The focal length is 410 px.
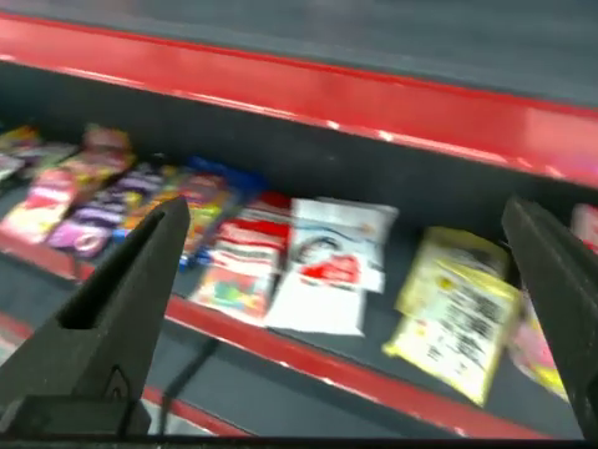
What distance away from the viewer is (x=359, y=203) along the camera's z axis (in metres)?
0.72

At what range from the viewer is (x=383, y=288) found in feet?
2.10

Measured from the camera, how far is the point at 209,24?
12.54 inches

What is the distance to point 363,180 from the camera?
2.373 feet

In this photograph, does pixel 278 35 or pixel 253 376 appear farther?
pixel 253 376

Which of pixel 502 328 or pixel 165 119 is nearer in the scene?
pixel 502 328

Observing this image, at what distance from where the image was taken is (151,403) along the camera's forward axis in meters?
0.96

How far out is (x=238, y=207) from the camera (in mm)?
764

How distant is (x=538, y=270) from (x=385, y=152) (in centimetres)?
58.0

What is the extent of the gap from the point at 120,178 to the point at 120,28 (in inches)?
24.25

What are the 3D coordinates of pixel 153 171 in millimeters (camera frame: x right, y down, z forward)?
(-298, -109, 861)

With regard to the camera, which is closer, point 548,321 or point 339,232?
point 548,321

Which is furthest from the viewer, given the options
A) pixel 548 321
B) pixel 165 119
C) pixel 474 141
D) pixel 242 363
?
pixel 242 363

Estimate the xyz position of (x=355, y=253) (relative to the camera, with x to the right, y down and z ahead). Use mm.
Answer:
(90, 46, 636)

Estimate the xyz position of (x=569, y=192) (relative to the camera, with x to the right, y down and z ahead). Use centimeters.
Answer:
(39.6, -4.6, 58.2)

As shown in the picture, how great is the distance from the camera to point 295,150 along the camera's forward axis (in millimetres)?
741

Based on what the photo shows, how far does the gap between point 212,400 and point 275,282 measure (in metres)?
0.47

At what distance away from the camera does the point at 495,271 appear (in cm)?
63.4

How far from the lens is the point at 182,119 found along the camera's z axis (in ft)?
2.64

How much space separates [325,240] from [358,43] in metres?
0.40

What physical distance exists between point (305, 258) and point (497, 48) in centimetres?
41.4

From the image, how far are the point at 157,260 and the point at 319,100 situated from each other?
0.19m

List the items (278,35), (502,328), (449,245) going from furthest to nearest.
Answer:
(449,245), (502,328), (278,35)
